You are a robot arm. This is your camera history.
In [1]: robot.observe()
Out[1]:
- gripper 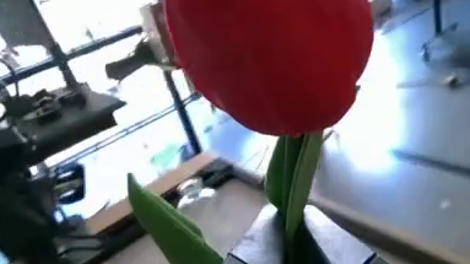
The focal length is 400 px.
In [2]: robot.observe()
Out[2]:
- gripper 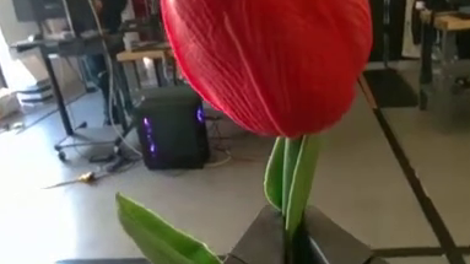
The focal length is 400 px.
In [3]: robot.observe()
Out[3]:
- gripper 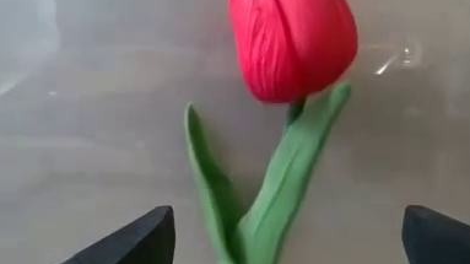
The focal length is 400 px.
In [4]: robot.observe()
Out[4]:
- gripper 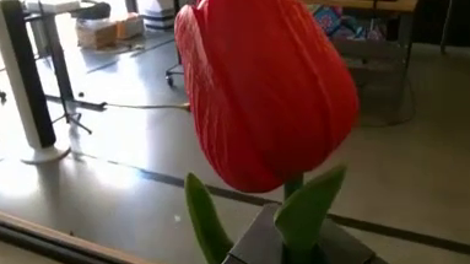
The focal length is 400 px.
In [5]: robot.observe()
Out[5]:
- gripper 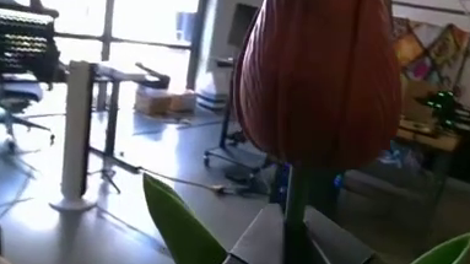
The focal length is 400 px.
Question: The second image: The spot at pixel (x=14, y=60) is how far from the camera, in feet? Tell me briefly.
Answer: It's 16.9 ft away.

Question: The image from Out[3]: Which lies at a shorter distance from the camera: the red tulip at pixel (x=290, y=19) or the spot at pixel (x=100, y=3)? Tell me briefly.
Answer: The red tulip at pixel (x=290, y=19) is the nearer one.

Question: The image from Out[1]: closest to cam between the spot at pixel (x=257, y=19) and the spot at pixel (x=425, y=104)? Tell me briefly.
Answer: The nearer one is the spot at pixel (x=257, y=19).

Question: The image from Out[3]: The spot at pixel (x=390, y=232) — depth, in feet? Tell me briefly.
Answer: 0.5 ft from the camera.

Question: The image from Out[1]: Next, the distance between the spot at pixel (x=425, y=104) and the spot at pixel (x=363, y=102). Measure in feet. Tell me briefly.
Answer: My estimate is 1.5 ft.

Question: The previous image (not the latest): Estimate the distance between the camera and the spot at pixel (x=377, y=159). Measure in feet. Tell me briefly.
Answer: 8.1 ft, roughly.

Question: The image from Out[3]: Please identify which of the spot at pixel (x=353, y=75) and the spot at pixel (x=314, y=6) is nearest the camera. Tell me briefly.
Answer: The spot at pixel (x=314, y=6), it seems.

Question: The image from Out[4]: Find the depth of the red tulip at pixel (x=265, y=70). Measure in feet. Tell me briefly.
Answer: Approximately 0.3 ft.

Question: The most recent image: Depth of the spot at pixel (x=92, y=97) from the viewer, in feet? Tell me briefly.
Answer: Depth: 8.2 ft.

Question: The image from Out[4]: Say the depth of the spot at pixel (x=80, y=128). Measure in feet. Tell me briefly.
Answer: Its depth is about 9.6 ft.

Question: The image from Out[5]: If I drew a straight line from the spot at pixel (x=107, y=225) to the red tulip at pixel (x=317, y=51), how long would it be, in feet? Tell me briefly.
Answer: Around 8.5 ft, point to point.

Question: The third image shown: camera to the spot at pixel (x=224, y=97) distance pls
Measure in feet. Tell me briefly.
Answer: About 0.4 ft.

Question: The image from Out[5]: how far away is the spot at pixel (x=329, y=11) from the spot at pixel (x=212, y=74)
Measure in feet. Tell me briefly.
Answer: Approximately 18.8 ft.

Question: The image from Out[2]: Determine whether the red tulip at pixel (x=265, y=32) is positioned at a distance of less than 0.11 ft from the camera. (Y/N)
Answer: N

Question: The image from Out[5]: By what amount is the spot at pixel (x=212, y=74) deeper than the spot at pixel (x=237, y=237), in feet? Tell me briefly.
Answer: About 10.4 ft further away.

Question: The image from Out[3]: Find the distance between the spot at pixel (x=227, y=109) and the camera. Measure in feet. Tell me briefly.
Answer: It's 0.4 ft away.

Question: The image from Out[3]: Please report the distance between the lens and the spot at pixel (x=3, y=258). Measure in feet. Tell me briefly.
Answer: About 0.5 ft.

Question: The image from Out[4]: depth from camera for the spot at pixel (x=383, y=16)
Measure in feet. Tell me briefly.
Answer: The depth is 9.3 ft.

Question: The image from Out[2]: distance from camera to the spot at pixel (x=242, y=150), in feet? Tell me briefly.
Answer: 10.6 ft.

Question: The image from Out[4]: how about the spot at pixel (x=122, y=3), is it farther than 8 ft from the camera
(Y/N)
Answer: Y

